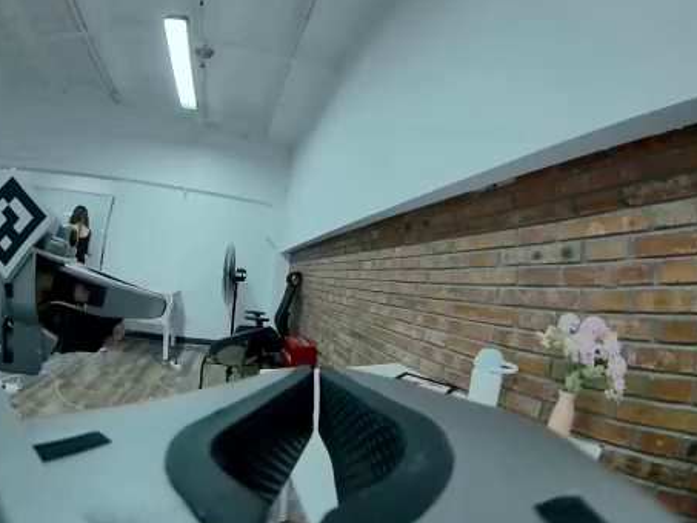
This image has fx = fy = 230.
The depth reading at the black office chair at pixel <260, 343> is 186.8cm.
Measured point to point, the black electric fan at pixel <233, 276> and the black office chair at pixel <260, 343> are 110.7cm apart.
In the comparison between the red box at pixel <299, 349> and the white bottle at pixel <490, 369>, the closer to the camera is the white bottle.
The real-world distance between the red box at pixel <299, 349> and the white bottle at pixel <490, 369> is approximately 149.9cm.
